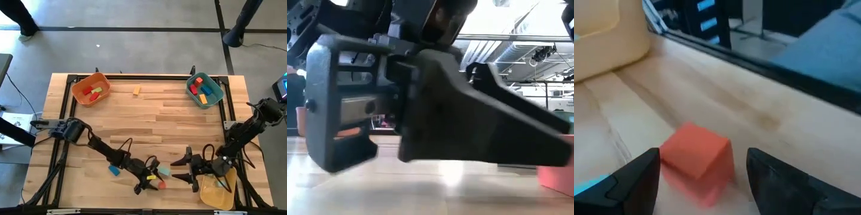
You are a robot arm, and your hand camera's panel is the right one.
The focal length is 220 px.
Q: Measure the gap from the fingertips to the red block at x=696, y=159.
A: 0.008 meters.
